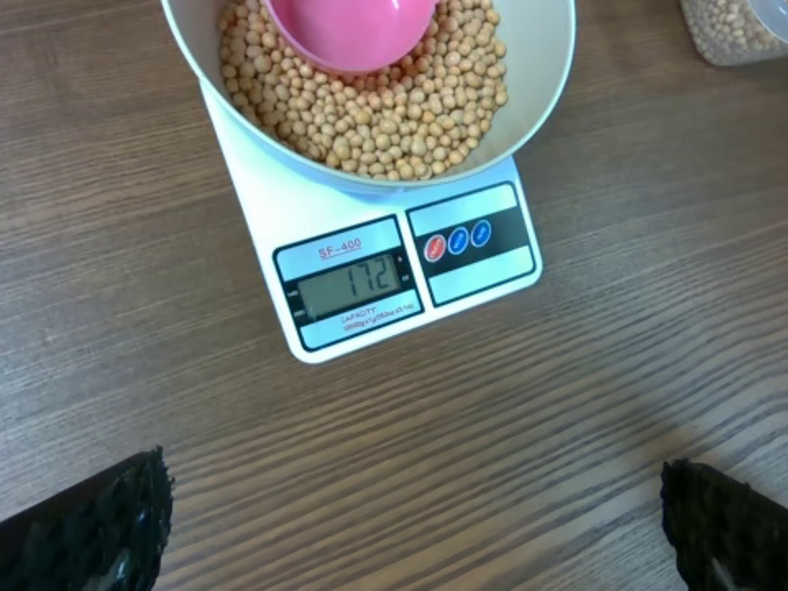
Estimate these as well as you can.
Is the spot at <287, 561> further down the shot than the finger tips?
Yep
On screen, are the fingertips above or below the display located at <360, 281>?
Below
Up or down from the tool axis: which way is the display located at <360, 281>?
Down
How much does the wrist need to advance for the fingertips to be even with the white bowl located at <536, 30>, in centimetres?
Approximately 20.6 centimetres
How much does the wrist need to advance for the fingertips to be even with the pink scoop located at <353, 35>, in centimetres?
Approximately 22.7 centimetres
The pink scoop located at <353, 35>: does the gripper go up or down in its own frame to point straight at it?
Up
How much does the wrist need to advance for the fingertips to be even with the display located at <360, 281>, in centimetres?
Approximately 18.5 centimetres
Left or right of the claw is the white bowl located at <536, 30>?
Right
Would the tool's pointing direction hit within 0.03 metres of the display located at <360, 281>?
Nope
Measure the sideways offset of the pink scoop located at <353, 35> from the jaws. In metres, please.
0.039 metres to the left
